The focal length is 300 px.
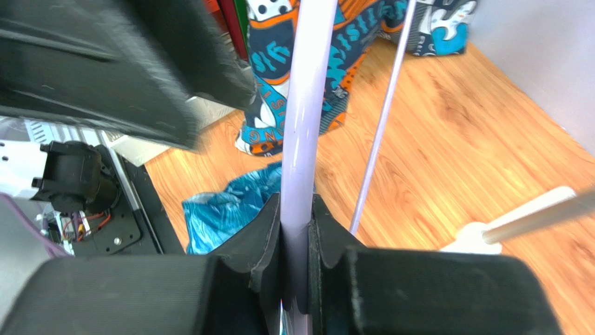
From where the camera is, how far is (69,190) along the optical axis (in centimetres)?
39.2

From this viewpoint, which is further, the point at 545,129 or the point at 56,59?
the point at 545,129

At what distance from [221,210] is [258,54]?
0.229 metres

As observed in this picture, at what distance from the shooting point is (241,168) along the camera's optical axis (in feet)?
1.773

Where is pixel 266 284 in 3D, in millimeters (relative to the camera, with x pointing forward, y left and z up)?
(67, 6, -27)

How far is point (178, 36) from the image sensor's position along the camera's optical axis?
133 millimetres

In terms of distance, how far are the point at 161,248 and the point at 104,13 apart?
18.72 inches

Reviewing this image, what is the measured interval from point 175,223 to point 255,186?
154 mm

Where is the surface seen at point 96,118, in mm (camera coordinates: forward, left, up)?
(98, 65, 16)

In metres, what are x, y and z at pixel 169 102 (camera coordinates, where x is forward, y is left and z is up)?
(0.096, 0.040, 0.021)

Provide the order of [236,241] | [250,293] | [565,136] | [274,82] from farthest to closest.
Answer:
[565,136] > [274,82] > [236,241] > [250,293]

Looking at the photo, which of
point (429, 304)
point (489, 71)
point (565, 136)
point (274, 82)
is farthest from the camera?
point (489, 71)

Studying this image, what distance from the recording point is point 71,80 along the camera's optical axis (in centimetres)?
9.6

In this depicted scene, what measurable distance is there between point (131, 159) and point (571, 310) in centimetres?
74.3

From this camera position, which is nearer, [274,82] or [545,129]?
[274,82]

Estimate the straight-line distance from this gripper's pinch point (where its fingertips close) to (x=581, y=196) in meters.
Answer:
0.312

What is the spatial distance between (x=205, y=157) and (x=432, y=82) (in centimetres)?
47.3

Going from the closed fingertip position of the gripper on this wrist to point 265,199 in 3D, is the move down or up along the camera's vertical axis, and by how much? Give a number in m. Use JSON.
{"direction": "down", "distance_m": 0.033}

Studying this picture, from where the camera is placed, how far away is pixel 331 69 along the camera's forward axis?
1.742ft

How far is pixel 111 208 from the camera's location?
0.506 m

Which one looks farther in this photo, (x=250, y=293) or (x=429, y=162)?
(x=429, y=162)

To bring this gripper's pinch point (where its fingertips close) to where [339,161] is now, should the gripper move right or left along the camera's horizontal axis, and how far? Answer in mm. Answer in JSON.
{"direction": "right", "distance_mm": 83}

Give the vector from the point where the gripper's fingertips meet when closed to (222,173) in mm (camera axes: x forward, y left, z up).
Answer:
(388, 126, 4)

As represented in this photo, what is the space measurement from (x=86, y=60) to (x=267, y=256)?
0.083 metres

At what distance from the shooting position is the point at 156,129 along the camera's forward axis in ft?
0.328

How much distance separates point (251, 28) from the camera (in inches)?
14.72

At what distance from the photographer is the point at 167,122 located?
0.099 m
